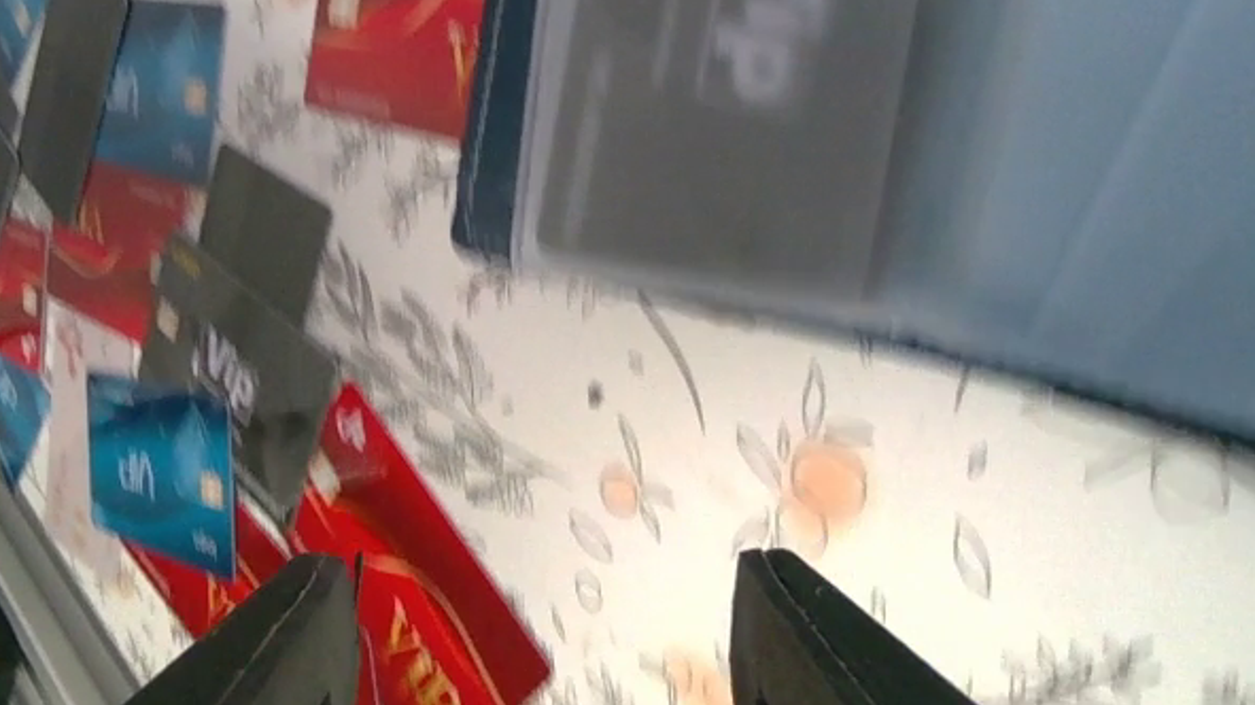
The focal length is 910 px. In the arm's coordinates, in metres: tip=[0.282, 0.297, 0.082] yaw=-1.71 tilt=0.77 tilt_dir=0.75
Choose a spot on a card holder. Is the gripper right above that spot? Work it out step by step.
Card holder: pixel (1120, 77)
Where the gripper would land: (822, 479)
Offset right in the picture ≈ 0.044 m
Offset up in the picture ≈ 0.061 m
Picture right, in the arm's axes = (cos(yaw), sin(yaw)) = (cos(-1.71), sin(-1.71)) = (-0.139, -0.990)
Picture up, in the arm's axes = (-sin(yaw), cos(yaw)) = (0.990, -0.139)
Move = offset right × picture right + offset up × picture up = 0.044 × (-0.139, -0.990) + 0.061 × (0.990, -0.139) = (0.054, -0.052) m
New position = tip + move = (0.282, 0.297) + (0.054, -0.052) = (0.336, 0.245) m
Length of the move = √(0.054² + (-0.052)²) = 0.075 m
Lined up (within 0.02 m)? 0.075 ≥ 0.02, so no
